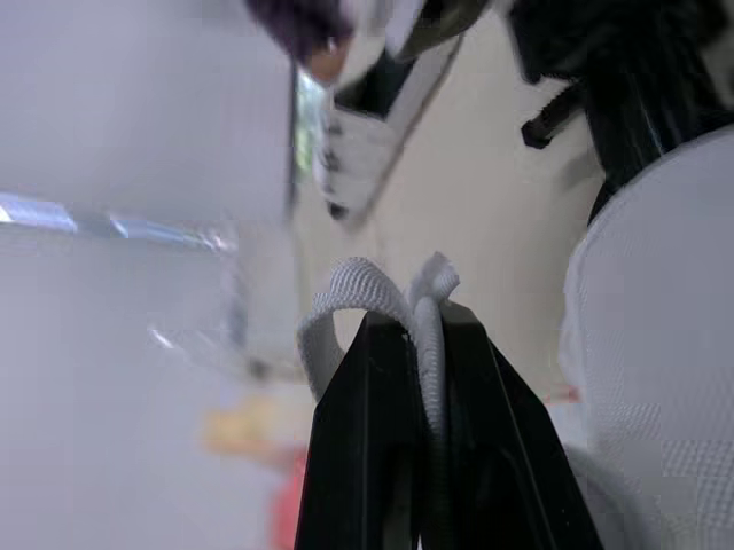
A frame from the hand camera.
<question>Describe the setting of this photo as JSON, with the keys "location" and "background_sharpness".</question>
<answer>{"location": "indoors", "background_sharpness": "blurry"}</answer>
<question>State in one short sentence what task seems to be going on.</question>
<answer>A gripper is holding a white fabric strap, perhaps to move or pull it.</answer>
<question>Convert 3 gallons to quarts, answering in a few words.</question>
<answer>12 quarts</answer>
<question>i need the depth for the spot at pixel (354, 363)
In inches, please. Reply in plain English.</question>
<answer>2.7 inches.</answer>
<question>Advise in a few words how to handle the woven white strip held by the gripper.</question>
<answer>Grip it firmly so it doesn't slip.</answer>
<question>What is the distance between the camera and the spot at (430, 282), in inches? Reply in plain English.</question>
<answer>It's about 3.4 inches away.</answer>
